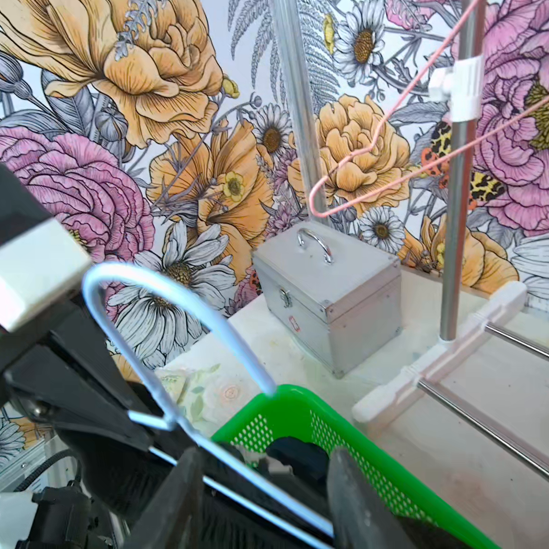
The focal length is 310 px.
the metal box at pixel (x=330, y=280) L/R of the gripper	right
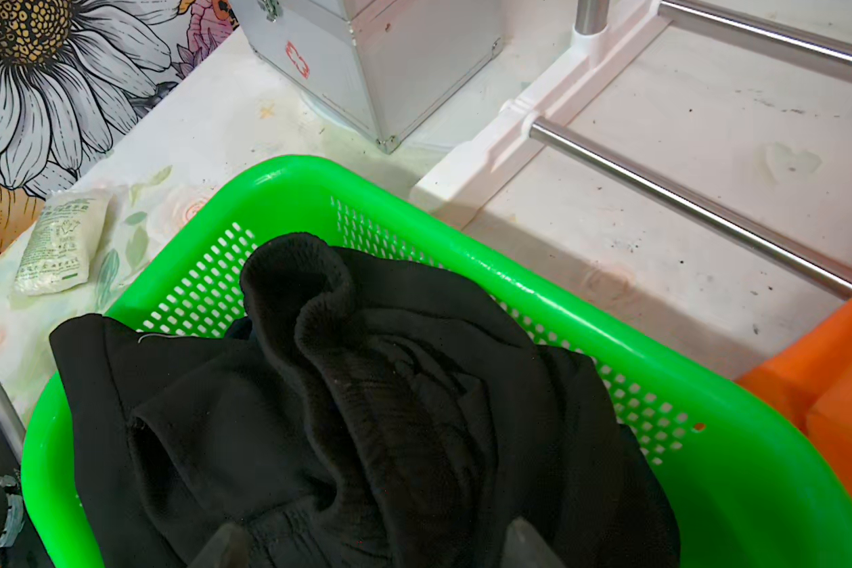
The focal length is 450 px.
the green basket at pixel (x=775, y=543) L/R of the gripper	right
